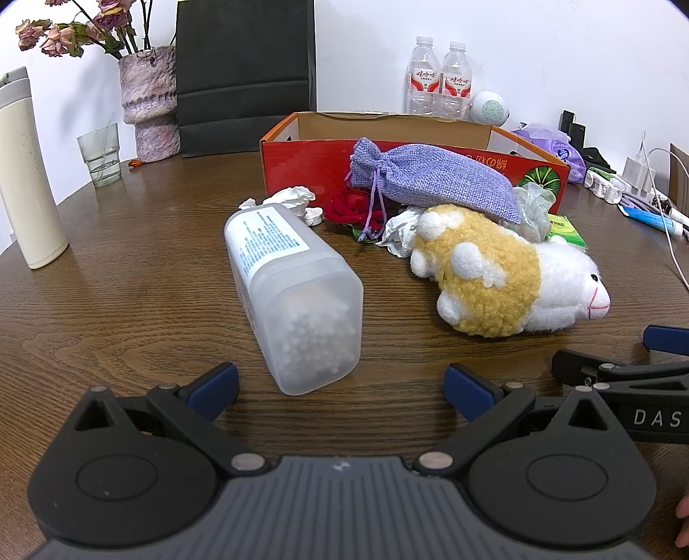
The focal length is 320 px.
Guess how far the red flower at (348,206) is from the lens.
around 257 mm
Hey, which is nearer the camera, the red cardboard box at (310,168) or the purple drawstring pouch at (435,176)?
the purple drawstring pouch
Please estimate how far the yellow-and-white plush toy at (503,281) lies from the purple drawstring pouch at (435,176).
around 93 mm
